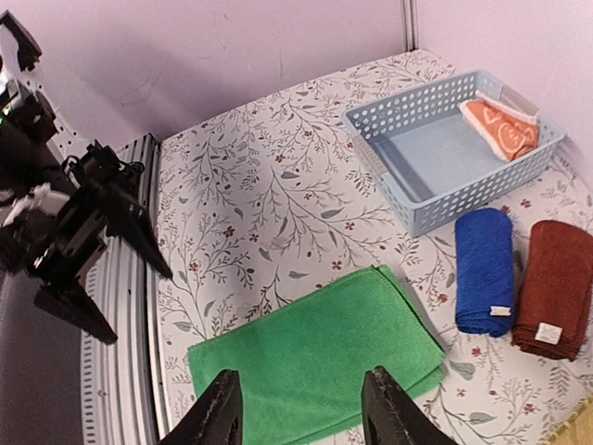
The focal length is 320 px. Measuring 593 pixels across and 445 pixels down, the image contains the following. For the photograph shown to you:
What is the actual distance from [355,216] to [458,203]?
14.6 cm

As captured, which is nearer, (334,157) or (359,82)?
(334,157)

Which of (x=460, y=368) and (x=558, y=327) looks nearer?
(x=558, y=327)

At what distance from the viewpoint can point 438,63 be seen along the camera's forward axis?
63.6 cm

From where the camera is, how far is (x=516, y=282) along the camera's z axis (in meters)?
0.324

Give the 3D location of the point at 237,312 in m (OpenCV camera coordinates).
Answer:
(-0.079, 0.122, 0.399)

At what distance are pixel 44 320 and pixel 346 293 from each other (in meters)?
0.585

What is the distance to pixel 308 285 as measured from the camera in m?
0.401

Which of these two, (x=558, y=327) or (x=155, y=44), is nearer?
(x=558, y=327)

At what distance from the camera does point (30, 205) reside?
149 millimetres

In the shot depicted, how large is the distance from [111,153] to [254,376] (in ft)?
1.557

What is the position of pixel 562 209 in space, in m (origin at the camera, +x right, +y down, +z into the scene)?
(0.396, -0.016, 0.357)

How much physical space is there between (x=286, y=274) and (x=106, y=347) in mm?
314

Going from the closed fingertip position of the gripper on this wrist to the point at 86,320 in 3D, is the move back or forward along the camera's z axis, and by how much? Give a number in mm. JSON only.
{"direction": "forward", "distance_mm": 126}

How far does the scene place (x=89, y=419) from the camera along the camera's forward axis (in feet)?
1.103

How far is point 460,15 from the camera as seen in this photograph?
499 mm

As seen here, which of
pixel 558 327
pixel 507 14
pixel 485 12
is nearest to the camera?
pixel 558 327

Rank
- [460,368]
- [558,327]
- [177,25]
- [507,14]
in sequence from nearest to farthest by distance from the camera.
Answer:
[558,327] < [460,368] < [507,14] < [177,25]

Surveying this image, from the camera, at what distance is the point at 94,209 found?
0.210m

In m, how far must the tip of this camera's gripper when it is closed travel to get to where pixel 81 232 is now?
0.212

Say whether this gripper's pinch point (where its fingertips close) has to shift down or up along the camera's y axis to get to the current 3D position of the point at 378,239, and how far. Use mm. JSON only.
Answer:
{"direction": "up", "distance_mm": 26}

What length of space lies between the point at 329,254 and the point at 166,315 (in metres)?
0.252

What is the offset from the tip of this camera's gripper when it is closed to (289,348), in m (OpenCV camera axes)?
(-0.011, 0.094, 0.248)

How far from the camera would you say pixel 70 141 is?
44.6cm

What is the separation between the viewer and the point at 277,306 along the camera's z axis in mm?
392

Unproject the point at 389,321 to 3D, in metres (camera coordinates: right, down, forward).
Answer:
(0.102, 0.113, 0.330)

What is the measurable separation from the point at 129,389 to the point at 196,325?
145 millimetres
